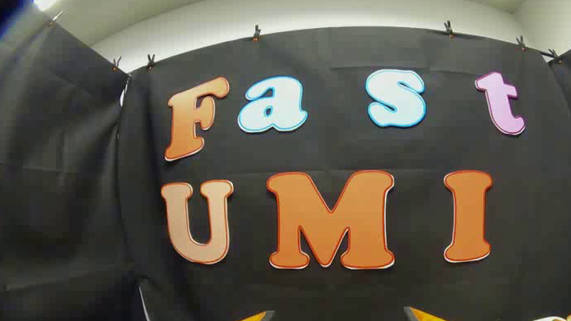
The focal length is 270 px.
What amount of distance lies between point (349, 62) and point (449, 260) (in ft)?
2.64

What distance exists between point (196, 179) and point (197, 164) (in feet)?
0.20

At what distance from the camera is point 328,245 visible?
695mm

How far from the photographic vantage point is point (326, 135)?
0.80 meters

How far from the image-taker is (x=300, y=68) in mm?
900

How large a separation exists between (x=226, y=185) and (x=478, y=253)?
81.9 cm

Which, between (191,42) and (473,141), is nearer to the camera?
(473,141)

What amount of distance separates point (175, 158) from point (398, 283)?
0.92 metres

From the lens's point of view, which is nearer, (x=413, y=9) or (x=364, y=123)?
(x=364, y=123)

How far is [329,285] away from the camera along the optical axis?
2.203 feet

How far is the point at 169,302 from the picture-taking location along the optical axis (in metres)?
0.90

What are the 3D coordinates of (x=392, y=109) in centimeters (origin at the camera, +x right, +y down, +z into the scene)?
(32.7, -19.2, 76.4)

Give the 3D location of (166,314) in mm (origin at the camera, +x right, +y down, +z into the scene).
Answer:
(-576, 728, 889)

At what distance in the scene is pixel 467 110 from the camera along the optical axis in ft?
2.27

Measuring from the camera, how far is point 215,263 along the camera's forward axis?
0.81 metres

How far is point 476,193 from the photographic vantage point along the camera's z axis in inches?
23.60

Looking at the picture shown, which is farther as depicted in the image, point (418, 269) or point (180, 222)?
point (180, 222)

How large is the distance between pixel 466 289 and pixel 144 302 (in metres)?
1.26

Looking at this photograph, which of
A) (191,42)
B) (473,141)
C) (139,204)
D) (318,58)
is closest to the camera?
(473,141)

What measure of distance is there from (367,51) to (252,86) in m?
0.45

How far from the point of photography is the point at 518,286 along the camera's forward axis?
16.98 inches

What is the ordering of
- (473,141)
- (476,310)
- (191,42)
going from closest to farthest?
(476,310)
(473,141)
(191,42)

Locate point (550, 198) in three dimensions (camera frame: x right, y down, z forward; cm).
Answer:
(78.0, 8.6, 47.4)
